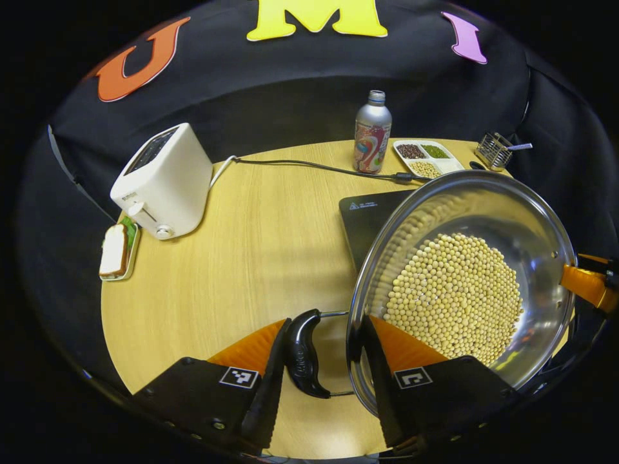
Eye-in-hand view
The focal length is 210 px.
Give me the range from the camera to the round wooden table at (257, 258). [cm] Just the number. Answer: 27.0
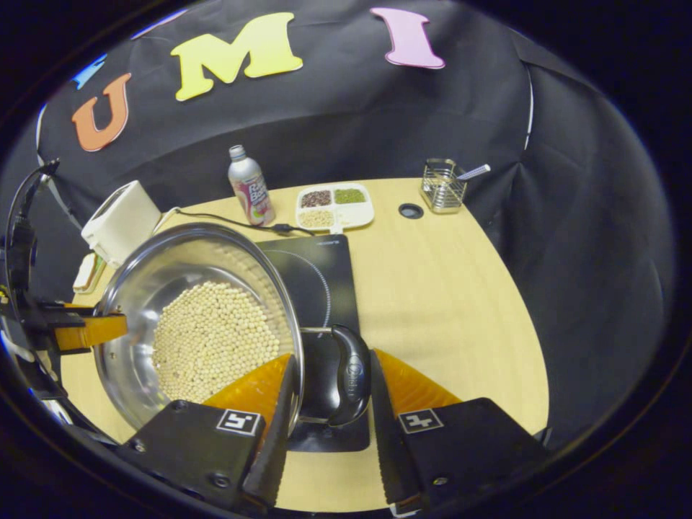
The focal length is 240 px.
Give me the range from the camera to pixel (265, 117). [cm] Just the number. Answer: 46.8
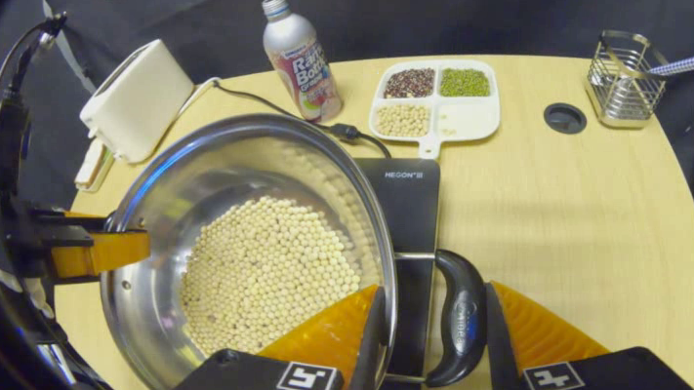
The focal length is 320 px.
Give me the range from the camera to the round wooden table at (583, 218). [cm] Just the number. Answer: 23.0
